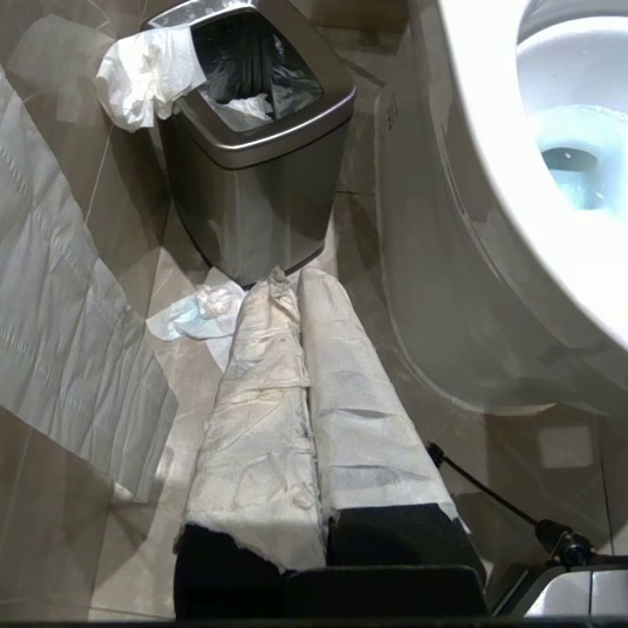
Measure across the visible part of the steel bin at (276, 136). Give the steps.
Real span ~ 21.3 cm
Edge pixels: (162, 151), (347, 127)
Span in pixels = sqrt((347 - 162)**2 + (151 - 127)**2) = 187 px
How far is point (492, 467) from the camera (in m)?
0.721
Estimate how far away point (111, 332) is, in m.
0.342
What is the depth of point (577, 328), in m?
0.356
